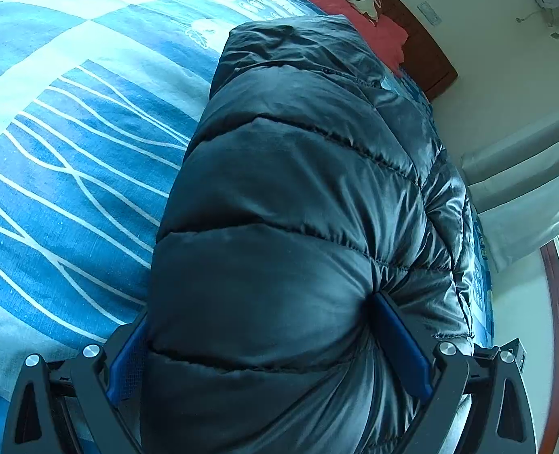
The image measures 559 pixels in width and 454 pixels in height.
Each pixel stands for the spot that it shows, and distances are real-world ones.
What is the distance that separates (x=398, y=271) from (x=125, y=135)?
149 millimetres

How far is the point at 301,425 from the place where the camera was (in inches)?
2.31

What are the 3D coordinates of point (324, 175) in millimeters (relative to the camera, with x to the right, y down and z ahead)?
(16, -18, 83)

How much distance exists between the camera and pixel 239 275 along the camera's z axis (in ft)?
0.221

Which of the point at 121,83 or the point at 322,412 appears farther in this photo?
the point at 121,83

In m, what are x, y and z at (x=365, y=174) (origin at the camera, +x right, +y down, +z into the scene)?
(0.034, -0.021, 0.092)

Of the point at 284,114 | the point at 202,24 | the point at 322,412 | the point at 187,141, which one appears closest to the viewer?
the point at 322,412

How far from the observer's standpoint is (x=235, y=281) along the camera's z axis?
0.220 ft

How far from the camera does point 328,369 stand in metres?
0.074

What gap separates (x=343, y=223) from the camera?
0.276 feet

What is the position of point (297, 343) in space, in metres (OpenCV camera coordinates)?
(0.006, 0.035, 0.069)

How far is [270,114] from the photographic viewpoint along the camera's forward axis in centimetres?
8.5

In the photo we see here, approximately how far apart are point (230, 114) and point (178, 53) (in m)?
0.121

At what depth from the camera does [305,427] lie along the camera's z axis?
0.059m

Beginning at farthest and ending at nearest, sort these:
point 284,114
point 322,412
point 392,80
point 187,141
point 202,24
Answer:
point 392,80 > point 202,24 > point 187,141 > point 284,114 > point 322,412

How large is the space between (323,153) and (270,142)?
19mm

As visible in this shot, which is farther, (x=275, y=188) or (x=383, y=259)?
(x=383, y=259)

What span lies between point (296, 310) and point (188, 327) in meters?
0.032

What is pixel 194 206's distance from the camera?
0.075 meters

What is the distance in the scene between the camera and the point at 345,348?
0.082 m

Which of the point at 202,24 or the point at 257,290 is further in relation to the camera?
the point at 202,24

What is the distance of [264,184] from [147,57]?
0.468 feet

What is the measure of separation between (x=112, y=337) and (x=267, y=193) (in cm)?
7.4
